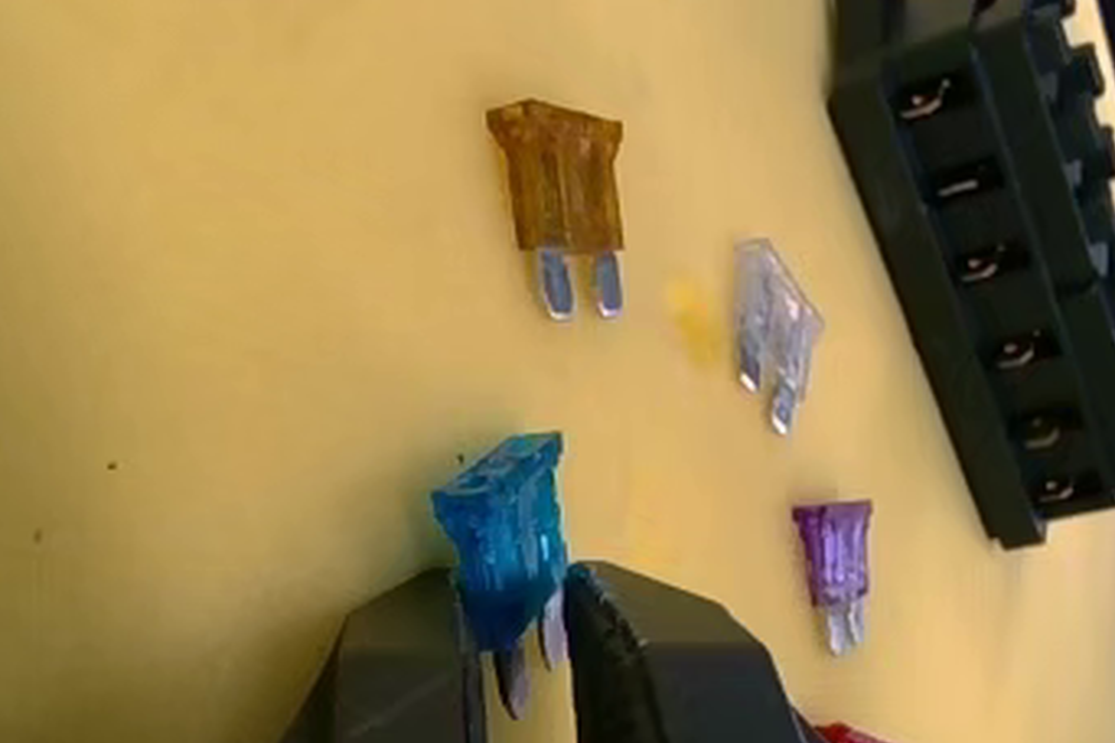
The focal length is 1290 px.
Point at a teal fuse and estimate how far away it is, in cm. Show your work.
Pixel: (500, 536)
Endpoints: (496, 449), (510, 716)
Size in the image = √((510 − 496)² + (716 − 449)²) = 267 px
Actual size ≈ 2.1 cm
Distance from the camera = focal length × actual size ÷ size in the image = 1290 × 2.1 ÷ 267 = 10.1 cm
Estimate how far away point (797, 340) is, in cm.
16.4
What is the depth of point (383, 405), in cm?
9.7
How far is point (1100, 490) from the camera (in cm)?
22.5
